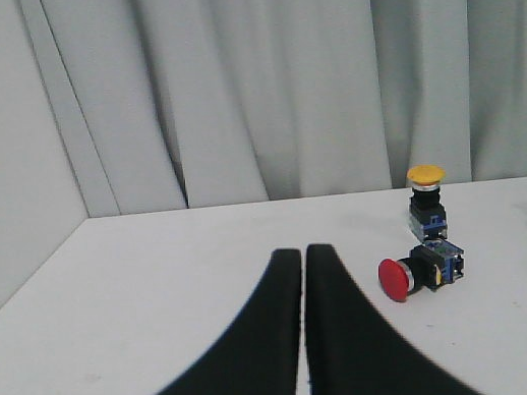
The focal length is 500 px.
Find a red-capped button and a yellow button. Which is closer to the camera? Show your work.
Red-capped button: at (393, 278), depth ≈ 44.7 cm
Yellow button: at (422, 174), depth ≈ 52.4 cm
Compare the depths: 44.7 < 52.4
Answer: red-capped button
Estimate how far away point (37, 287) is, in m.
0.565
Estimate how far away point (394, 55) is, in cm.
62.3
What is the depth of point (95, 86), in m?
0.636
